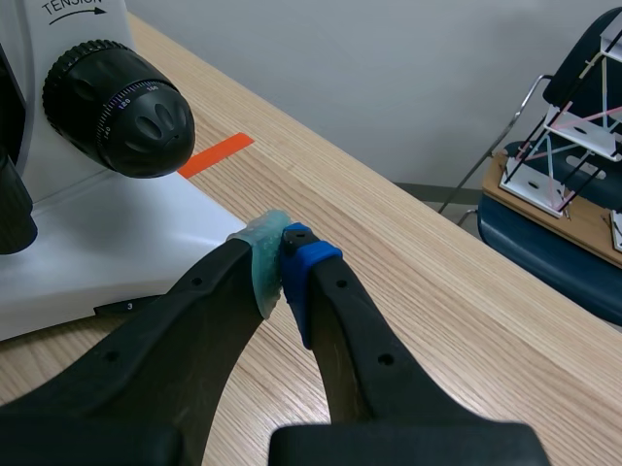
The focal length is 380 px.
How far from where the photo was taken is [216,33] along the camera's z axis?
902 millimetres

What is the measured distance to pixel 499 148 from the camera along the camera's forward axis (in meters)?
1.184

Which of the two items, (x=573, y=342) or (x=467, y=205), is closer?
(x=573, y=342)

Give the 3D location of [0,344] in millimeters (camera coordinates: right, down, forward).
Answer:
(-188, 67, 223)

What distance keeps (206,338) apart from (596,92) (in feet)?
3.691

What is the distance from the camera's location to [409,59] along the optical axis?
1.077 m

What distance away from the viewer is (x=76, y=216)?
0.213 meters

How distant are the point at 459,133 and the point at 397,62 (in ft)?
1.078

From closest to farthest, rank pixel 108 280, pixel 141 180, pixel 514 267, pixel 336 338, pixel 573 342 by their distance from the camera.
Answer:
1. pixel 336 338
2. pixel 108 280
3. pixel 141 180
4. pixel 573 342
5. pixel 514 267

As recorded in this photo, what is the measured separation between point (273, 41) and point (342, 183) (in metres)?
0.725

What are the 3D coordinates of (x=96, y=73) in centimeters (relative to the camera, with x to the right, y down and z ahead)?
(-9.6, -6.9, 16.4)

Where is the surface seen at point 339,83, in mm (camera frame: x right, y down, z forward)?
(65, -430, 1101)

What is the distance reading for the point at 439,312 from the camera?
0.307 metres

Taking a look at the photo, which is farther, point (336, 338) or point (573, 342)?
point (573, 342)

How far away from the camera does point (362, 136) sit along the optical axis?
1.262 metres

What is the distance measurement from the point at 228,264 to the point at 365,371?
0.046m

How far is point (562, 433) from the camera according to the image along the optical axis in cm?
26.4

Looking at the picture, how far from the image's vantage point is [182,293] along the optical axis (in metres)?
0.084

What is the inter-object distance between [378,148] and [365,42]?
1.220 ft

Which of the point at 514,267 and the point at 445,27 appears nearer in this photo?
the point at 514,267

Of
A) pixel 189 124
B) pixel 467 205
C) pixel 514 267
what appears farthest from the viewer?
pixel 467 205

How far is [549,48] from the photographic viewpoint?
1028 mm

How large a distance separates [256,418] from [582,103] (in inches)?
41.90
